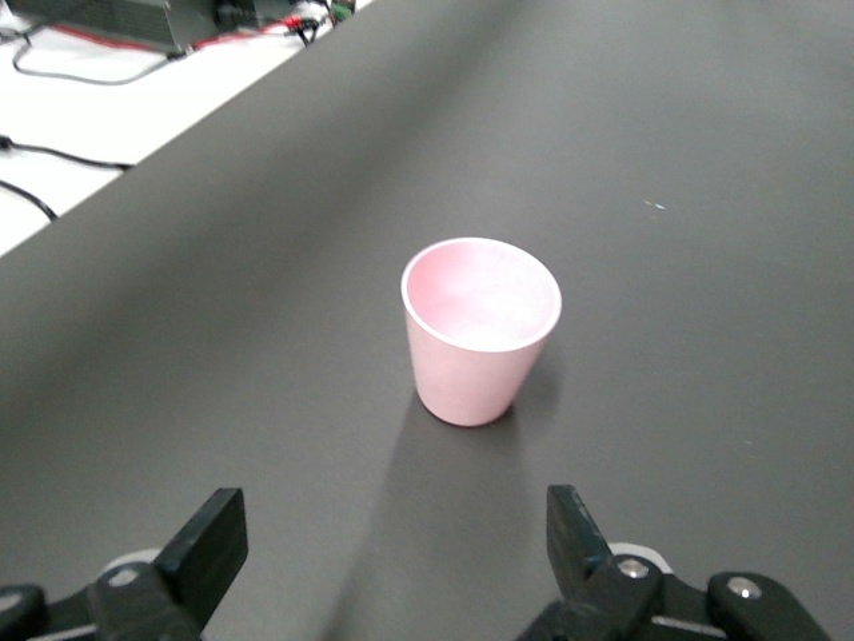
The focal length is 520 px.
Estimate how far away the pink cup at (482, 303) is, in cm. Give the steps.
Real size: about 9.8 cm
Edge pixels: (473, 237), (498, 417)
Size in pixels = sqrt((498 - 473)^2 + (417 - 237)^2) = 182 px
Distance = focal length * real size / size in pixels = 520 * 9.8 / 182 = 28.0 cm
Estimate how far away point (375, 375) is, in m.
0.309
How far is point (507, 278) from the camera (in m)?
0.275
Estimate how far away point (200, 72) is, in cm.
58.1
